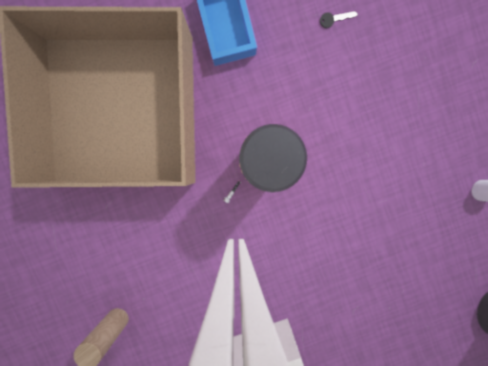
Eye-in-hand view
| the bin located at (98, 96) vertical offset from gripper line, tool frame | Up: 14.4 cm. |
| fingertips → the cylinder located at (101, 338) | 28.9 cm. |
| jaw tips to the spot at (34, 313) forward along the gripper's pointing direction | 21.5 cm. |
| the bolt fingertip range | 20.5 cm. |
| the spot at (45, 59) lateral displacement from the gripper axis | Left: 26.4 cm. |
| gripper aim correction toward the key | Right: 13.8 cm, up: 25.5 cm. |
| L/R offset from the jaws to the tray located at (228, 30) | Left: 0.9 cm. |
